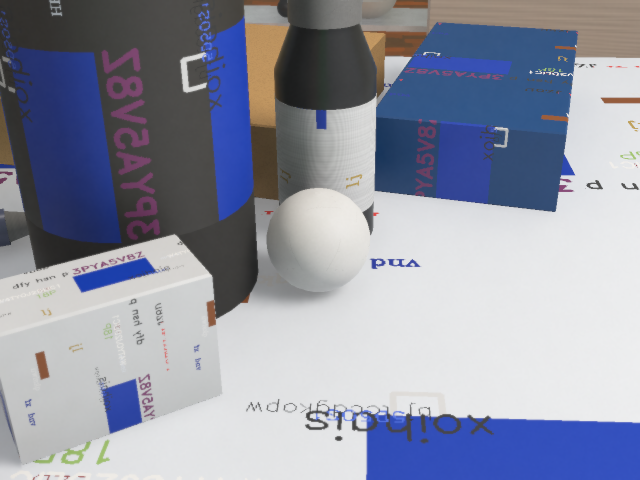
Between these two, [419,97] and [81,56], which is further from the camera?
[419,97]

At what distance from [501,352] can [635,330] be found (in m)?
0.053

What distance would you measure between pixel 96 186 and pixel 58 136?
0.79 inches

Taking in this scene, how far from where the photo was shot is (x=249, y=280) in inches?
12.85

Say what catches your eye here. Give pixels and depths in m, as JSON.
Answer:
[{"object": "bottle", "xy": [326, 103], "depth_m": 0.327}, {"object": "ball", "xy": [318, 240], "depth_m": 0.304}]

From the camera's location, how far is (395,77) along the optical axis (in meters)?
0.572

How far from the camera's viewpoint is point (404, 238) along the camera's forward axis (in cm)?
36.8

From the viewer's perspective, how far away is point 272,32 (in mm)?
533

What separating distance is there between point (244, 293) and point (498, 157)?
0.141 m

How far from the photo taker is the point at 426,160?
0.395 metres

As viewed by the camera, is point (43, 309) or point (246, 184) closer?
point (43, 309)

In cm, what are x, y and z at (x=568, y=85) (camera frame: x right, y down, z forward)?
(12.9, -8.0, 42.7)

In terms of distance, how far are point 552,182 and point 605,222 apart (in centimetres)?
3.0

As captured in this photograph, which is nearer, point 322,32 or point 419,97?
point 322,32

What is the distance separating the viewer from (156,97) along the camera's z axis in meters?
0.263

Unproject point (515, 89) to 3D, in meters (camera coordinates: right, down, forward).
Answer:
(0.100, -0.077, 0.423)

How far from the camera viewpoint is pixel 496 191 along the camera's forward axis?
39.1 cm

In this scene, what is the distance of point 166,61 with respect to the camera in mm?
259
